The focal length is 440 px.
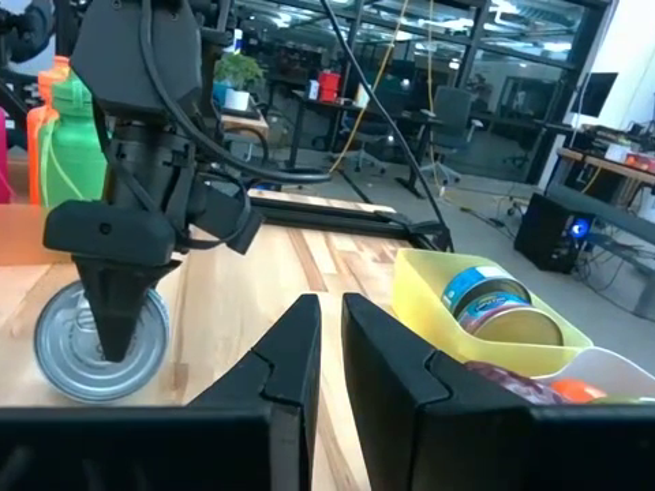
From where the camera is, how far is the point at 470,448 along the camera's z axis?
0.046 metres

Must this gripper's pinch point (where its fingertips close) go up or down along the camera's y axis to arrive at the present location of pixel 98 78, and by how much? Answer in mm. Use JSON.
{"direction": "up", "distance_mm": 99}

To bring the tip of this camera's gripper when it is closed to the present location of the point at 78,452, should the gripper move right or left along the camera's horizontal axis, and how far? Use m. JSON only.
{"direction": "left", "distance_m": 0.023}

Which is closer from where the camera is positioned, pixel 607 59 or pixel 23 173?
pixel 23 173

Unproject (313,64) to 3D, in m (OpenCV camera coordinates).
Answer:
(-0.145, -1.759, 4.288)

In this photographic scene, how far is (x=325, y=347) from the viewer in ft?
1.402

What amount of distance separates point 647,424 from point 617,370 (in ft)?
1.242

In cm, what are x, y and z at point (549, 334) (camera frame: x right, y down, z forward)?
(19.2, 7.8, 39.8)

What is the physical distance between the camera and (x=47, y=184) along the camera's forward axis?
17.05 inches

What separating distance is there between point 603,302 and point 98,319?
11.401 ft

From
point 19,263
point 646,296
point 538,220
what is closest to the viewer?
point 19,263

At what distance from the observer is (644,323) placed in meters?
2.901

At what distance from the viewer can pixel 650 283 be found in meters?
2.987

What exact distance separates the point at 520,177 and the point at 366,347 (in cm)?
566.5

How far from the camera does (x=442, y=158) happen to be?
503.6cm

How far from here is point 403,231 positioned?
2.513 ft

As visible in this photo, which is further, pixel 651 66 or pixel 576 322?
pixel 651 66

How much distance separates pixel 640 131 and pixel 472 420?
4.208 m

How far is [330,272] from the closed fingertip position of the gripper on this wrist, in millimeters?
479

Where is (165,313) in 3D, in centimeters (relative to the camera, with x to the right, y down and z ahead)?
(-11.2, 4.7, 30.0)

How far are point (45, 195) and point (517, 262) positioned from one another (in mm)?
3505

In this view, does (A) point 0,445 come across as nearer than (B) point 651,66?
Yes

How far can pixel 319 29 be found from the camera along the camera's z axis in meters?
4.283

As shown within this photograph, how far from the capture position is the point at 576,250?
3.366 meters

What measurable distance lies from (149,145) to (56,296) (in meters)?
0.116

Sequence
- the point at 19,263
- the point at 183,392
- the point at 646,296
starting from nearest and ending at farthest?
the point at 183,392 → the point at 19,263 → the point at 646,296

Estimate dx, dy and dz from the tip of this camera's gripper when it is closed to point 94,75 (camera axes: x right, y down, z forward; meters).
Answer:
(-0.116, -0.100, 0.096)
